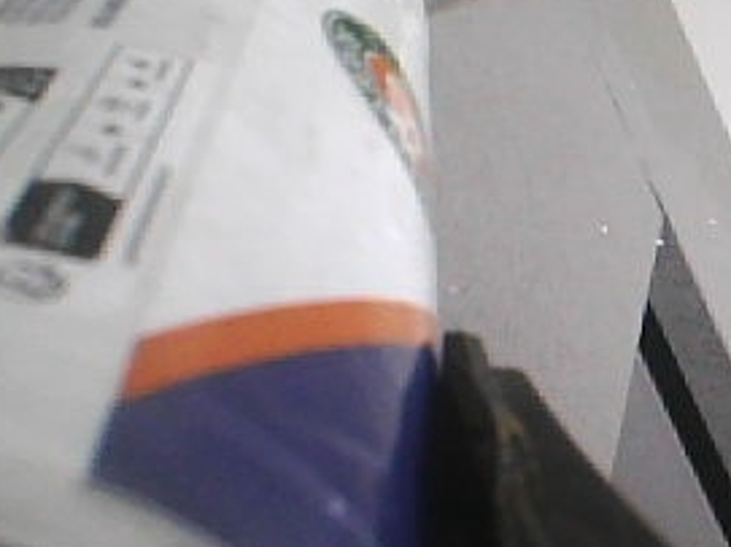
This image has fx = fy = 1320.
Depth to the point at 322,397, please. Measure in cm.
8.8 cm
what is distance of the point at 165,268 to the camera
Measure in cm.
8.9 cm
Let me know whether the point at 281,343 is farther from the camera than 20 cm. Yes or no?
no
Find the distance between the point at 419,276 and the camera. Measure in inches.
4.5 in
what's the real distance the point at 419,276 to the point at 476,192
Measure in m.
0.450 m
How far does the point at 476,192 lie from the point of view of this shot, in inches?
22.1 in
